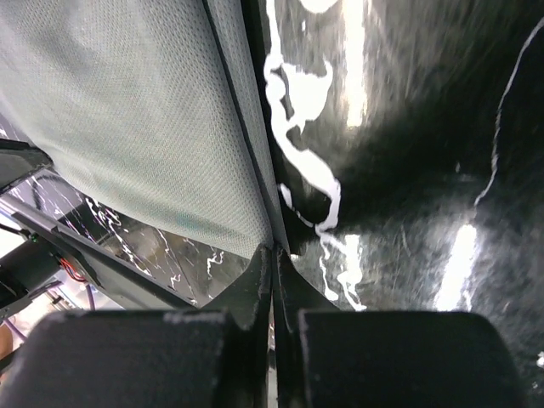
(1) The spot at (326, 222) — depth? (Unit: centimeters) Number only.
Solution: 12.9
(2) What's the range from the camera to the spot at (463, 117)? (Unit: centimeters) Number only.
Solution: 7.8
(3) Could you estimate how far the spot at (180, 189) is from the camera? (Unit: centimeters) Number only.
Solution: 16.2
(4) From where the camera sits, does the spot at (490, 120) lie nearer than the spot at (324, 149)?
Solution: yes
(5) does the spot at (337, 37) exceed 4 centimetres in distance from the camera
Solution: yes
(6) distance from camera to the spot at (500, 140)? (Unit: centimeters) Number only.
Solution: 7.7
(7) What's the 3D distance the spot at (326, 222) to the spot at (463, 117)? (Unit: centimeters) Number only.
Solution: 6.2
